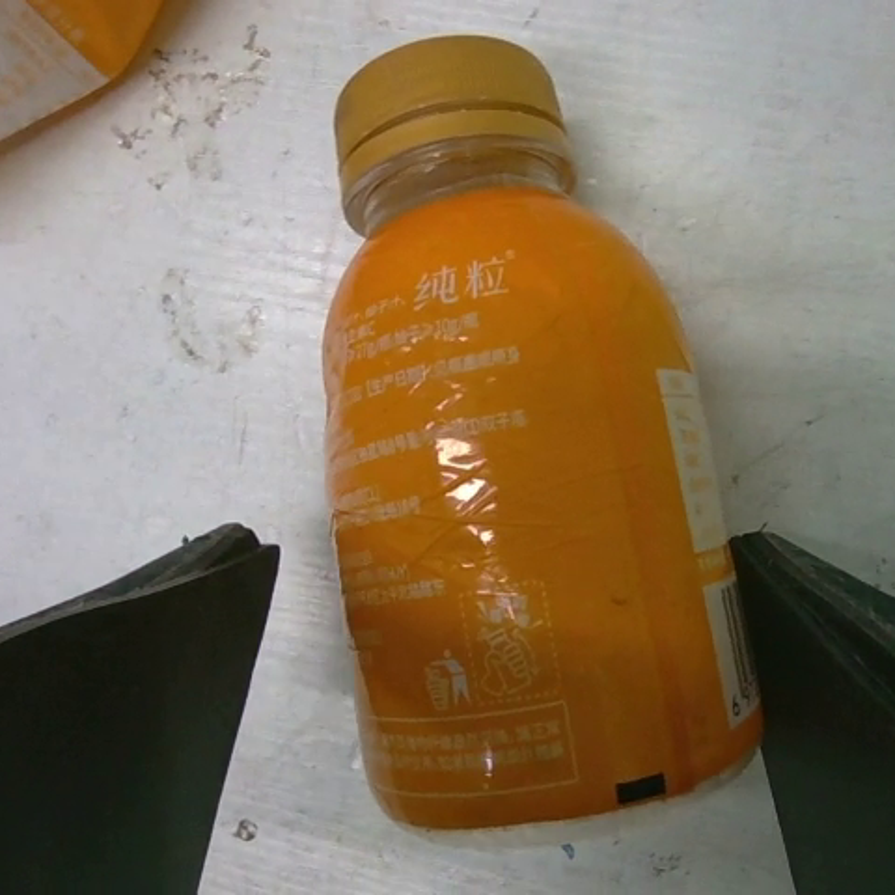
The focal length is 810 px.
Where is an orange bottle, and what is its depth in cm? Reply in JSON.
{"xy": [560, 694], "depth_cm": 10.0}
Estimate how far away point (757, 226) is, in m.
0.16
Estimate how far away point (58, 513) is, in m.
0.18
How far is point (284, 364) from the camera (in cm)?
17.0
